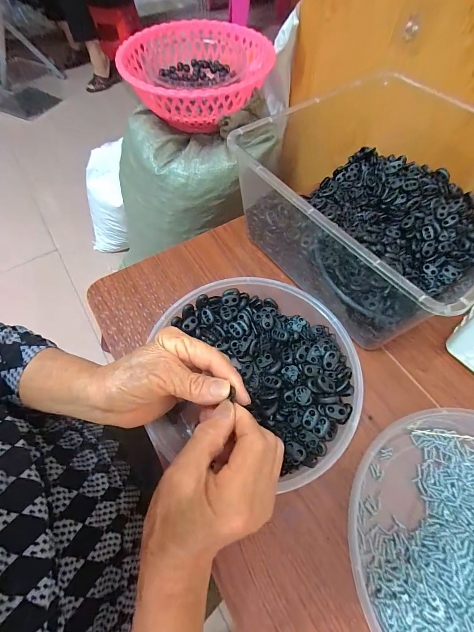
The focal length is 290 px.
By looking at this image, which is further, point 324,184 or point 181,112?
point 181,112

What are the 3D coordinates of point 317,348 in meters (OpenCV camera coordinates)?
(0.086, 0.034, 0.307)

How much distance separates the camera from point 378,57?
62.7cm

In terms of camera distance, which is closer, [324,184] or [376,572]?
[376,572]

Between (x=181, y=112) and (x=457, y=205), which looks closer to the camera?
(x=457, y=205)

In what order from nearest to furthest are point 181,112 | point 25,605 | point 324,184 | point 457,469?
point 25,605, point 457,469, point 324,184, point 181,112

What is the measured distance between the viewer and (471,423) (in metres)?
0.292

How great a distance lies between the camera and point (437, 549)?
251mm

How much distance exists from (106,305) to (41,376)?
137 millimetres

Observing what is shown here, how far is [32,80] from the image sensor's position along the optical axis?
5.145 ft

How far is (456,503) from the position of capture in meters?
0.269

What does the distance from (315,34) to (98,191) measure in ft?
2.239

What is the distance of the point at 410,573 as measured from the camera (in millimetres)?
246

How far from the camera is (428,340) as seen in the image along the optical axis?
0.359 meters

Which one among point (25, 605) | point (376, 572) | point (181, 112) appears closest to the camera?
point (25, 605)

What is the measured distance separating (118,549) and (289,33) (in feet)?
2.831

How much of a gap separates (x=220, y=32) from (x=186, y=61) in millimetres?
91

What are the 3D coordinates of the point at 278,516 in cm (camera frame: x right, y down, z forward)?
(3.9, 18.8, 27.1)

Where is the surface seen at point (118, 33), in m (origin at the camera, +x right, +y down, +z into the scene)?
(-0.627, -1.493, 1.524)

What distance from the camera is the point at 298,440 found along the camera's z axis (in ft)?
0.892

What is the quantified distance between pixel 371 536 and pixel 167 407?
0.220 m

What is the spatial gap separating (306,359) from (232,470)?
6.09 inches

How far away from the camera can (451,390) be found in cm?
33.0
